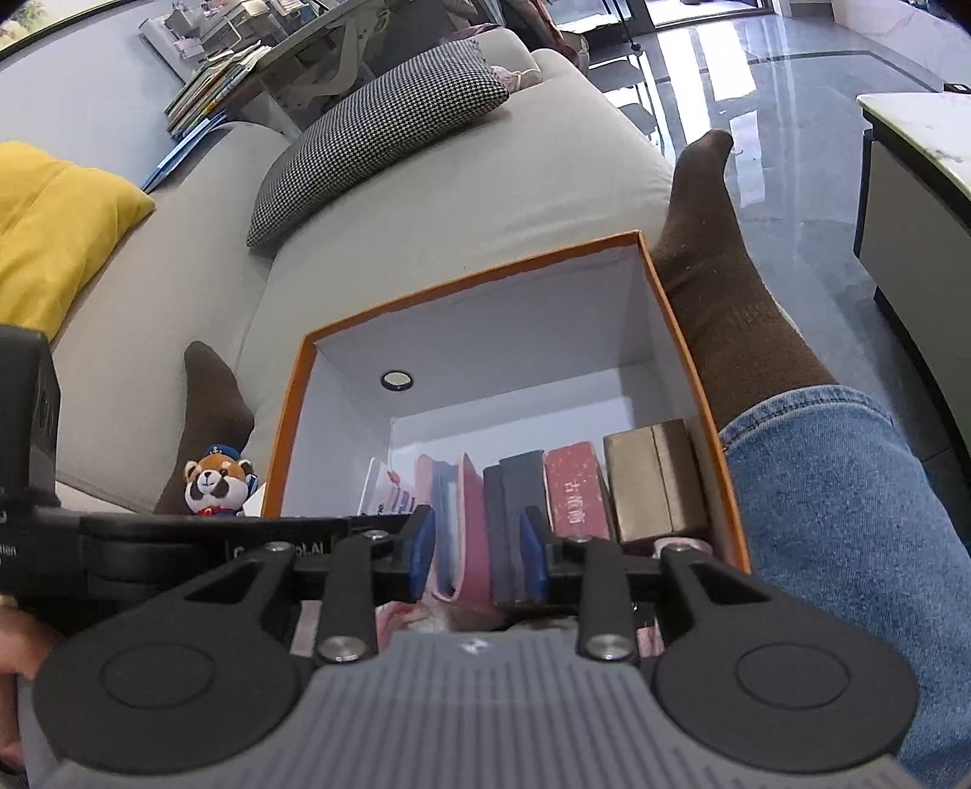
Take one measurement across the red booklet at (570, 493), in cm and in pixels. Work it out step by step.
Physical size ~ 2.5 cm
Endpoints: (545, 496), (604, 489)
Apparent size = sqrt((604 - 545)**2 + (496 - 489)**2) = 59 px
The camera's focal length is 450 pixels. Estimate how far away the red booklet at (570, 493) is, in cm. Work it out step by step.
Distance = focal length * physical size / apparent size = 450 * 2.5 / 59 = 19.1 cm
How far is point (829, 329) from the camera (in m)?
0.569
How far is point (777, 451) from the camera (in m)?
0.167
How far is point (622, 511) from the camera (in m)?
0.188
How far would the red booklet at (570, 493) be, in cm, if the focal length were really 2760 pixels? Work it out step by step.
Distance = focal length * physical size / apparent size = 2760 * 2.5 / 59 = 116.9 cm
